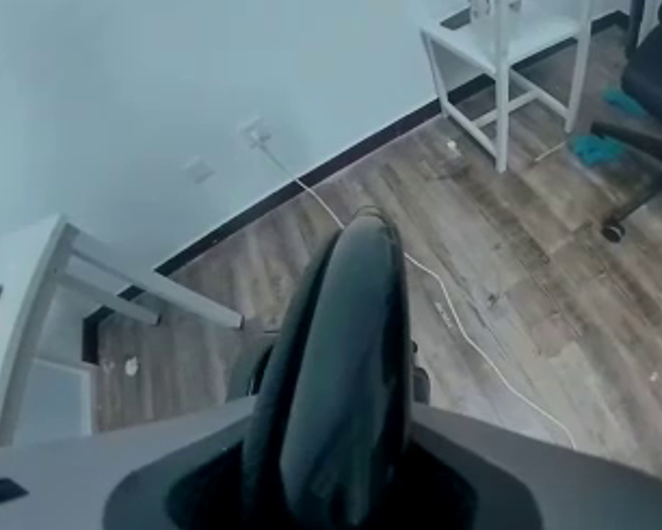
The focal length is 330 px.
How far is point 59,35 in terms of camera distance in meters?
0.600

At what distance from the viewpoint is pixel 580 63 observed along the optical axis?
75.9 cm

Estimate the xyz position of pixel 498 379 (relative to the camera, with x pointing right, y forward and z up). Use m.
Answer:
(0.469, 0.847, -0.332)

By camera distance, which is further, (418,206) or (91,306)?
(91,306)

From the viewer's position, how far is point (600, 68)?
1038 millimetres

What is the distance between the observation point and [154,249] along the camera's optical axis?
1.372m

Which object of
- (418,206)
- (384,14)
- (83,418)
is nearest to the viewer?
(384,14)

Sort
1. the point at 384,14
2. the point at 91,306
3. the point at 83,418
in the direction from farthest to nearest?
the point at 91,306 → the point at 83,418 → the point at 384,14

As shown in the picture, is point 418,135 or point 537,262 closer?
point 537,262

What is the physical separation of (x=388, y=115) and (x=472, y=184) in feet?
1.472

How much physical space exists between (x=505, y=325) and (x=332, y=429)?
3.205 feet

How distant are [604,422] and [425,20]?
1375mm

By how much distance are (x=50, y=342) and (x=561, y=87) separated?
263.5 cm

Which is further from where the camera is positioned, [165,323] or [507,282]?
[165,323]

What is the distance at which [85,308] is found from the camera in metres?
1.507

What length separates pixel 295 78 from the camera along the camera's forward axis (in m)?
0.980

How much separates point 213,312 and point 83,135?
2.442 feet

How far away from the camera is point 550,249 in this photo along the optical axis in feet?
2.994

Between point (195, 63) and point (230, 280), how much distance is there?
0.849 meters

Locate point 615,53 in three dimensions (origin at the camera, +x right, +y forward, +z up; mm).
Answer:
(1336, 1026, 953)

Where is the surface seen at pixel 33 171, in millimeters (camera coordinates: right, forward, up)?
(-1036, 871, 295)

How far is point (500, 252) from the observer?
976 millimetres

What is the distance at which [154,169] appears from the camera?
1.067 metres
